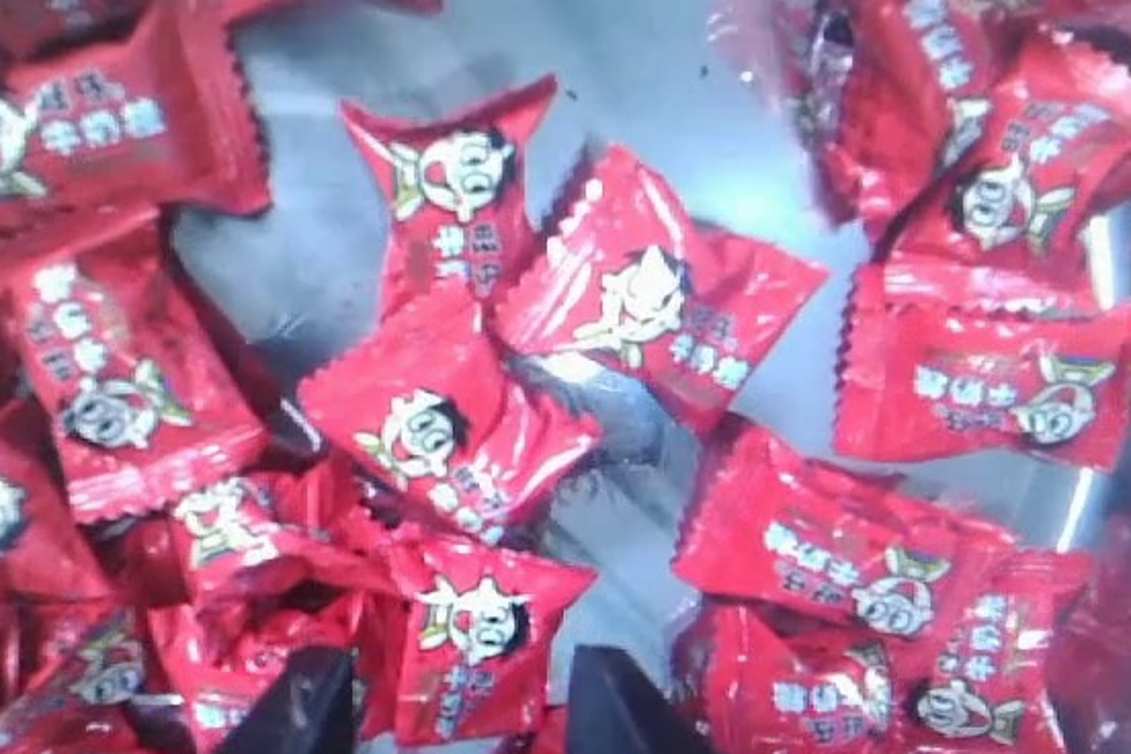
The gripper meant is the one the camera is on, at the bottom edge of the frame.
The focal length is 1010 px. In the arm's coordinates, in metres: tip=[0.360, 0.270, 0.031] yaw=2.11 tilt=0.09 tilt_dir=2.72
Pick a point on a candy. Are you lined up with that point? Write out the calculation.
Candy: pixel (683, 306)
Going straight down, the gripper lands at: (454, 614)
Offset right in the image ≈ 0.031 m
Offset up in the image ≈ 0.044 m
Image right, in the arm's axes = (cos(yaw), sin(yaw)) = (cos(2.11), sin(2.11)) = (-0.513, 0.858)
Image up, in the arm's axes = (-sin(yaw), cos(yaw)) = (-0.858, -0.513)
Move = offset right × image right + offset up × image up = 0.031 × (-0.513, 0.858) + 0.044 × (-0.858, -0.513) = (-0.054, 0.004) m
New position = tip + move = (0.360, 0.270) + (-0.054, 0.004) = (0.306, 0.274) m
Distance to move = √((-0.054)² + 0.004²) = 0.054 m
Lined up (within 0.02 m)? 0.054 ≥ 0.02, so no
